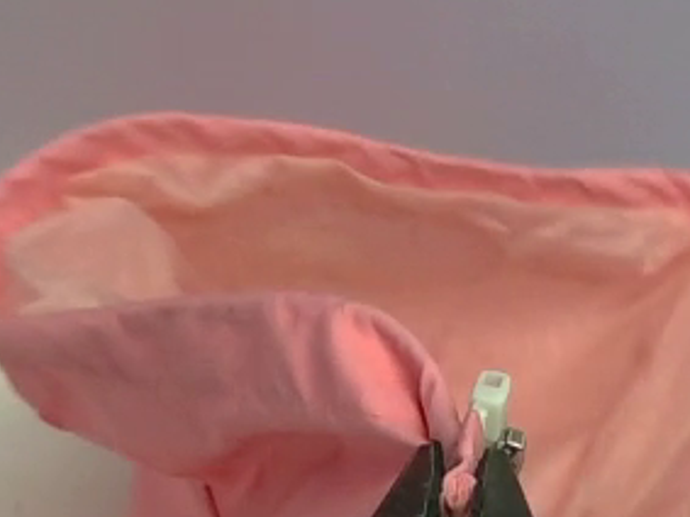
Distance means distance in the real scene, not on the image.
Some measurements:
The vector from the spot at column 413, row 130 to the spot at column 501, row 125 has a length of 73 millimeters.
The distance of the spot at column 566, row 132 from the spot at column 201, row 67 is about 312 millimeters.
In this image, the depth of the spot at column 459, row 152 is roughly 709 millimeters.
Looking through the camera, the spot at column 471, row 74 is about 630 millimeters away.
